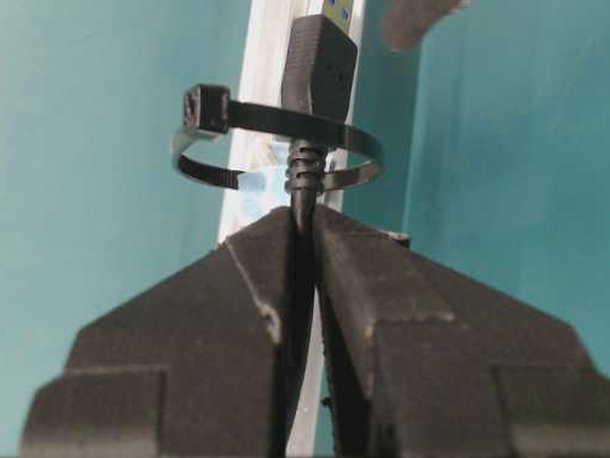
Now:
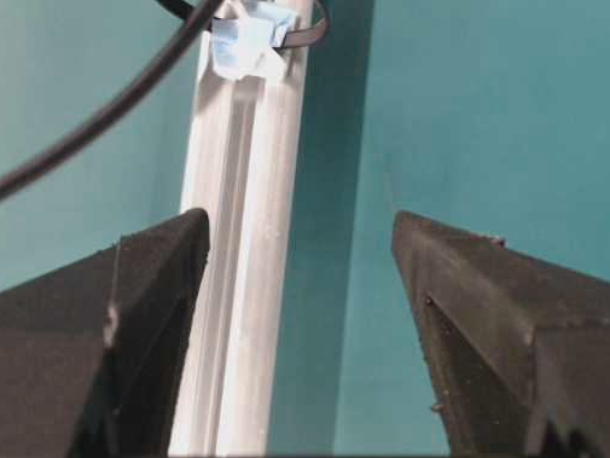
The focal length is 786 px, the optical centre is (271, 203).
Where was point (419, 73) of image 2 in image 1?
[462, 209]
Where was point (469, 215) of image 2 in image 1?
hidden
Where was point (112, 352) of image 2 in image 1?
on the gripper
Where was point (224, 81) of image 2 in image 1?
hidden
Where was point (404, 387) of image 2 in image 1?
out of view
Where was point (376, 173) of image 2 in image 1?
hidden
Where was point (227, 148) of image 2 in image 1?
hidden
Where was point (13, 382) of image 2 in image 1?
on the gripper
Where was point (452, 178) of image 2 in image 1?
hidden
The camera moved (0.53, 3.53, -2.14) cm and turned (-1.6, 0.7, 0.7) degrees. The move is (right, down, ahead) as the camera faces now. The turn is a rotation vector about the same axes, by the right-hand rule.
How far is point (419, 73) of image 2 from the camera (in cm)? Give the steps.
In image 1: (462, 209)
Lens distortion: small
With the camera's turn undone = (462, 209) rotated by (1.6, -0.7, -0.7) degrees = (452, 185)
Parallax in y = 185 - 73 = 112 px
Pixels from centre = 185 - 203 = -18 px
Depth = (focal length * move down - pixels from centre * move ahead) / parallax = (786 * 3.53 - (-18) * (-2.14)) / 112 = (2774.58 - 38.52) / 112 = 2736.06 / 112 = 24.4 cm
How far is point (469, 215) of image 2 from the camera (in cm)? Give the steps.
In image 1: hidden, so can't triangulate
Depth ≈ 23.6 cm
